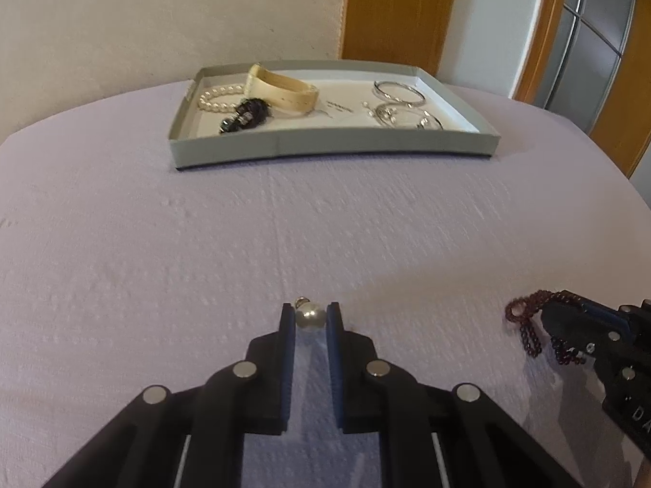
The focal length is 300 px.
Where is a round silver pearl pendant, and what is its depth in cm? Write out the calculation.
Position in the image: (310, 316)
Endpoints: (310, 301), (311, 331)
Size in the image = √((311 − 310)² + (331 − 301)²) = 30 px
Real size ≈ 1.4 cm
Depth = focal length × real size / size in the image = 300 × 1.4 / 30 = 14.0 cm
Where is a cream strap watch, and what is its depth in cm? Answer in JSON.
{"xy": [289, 95], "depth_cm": 24.3}
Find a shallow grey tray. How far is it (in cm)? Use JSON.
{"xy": [331, 140], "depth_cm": 21.2}
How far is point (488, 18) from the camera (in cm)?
31.0
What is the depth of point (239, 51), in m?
0.346
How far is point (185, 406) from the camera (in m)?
0.065
